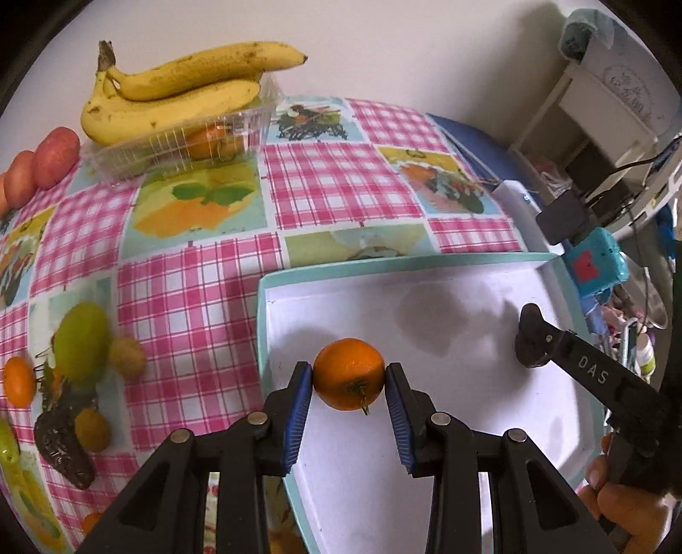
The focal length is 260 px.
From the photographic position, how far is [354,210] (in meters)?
0.19

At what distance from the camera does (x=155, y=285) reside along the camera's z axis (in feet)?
0.44

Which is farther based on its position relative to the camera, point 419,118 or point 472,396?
point 419,118

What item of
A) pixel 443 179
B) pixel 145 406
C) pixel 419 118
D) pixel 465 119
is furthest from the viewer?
pixel 465 119

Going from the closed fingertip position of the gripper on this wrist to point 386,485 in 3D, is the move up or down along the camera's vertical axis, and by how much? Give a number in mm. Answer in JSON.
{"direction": "down", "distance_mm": 73}

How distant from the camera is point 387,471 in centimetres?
12.6

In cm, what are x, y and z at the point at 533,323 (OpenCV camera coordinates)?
(14.9, 1.9, 16.8)

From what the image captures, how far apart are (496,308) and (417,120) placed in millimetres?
284

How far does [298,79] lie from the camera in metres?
0.25

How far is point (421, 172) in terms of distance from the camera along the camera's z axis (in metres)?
0.24

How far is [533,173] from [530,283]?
32.2 centimetres

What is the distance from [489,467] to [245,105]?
0.27 metres

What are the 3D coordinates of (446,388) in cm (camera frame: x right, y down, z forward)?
(6.6, 5.8, 15.4)

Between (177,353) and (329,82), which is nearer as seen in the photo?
(177,353)

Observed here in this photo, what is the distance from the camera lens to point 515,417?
0.16 m

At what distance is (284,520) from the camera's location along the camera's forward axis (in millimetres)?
105

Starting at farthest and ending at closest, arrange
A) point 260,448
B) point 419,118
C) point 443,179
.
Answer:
1. point 419,118
2. point 443,179
3. point 260,448

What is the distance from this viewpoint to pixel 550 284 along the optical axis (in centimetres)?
21.8

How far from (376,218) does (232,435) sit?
172 mm

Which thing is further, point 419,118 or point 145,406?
point 419,118

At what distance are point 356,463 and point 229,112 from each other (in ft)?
0.81

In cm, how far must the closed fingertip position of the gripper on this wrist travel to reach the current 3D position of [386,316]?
4.8

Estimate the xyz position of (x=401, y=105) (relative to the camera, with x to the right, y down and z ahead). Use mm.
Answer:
(87, -302, 320)

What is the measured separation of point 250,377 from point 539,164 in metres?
0.59

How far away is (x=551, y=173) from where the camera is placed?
0.35 m

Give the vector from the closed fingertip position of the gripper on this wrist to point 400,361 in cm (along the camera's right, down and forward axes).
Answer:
(3.4, 0.3, 2.3)

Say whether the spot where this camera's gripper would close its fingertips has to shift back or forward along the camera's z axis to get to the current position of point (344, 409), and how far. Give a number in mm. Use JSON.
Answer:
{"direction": "back", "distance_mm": 25}
